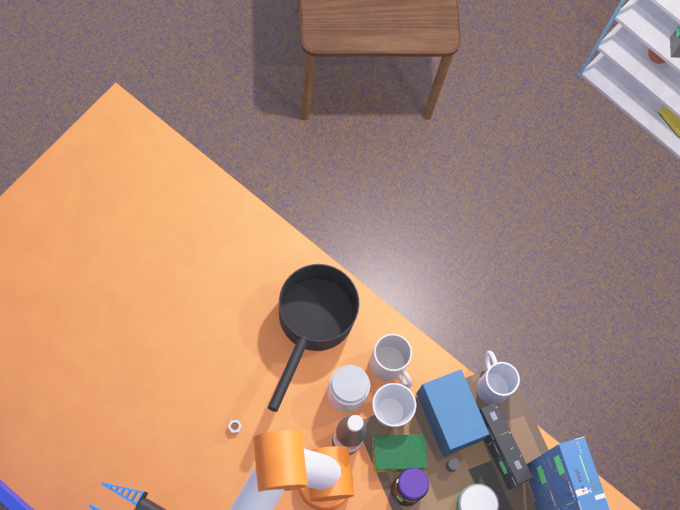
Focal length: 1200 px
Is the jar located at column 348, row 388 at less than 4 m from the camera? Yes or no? Yes.
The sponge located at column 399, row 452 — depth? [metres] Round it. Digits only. 2.5
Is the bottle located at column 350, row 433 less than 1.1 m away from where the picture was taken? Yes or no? No.
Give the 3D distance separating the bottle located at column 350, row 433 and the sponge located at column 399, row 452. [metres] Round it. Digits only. 0.2
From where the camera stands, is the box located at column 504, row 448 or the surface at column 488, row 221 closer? box located at column 504, row 448
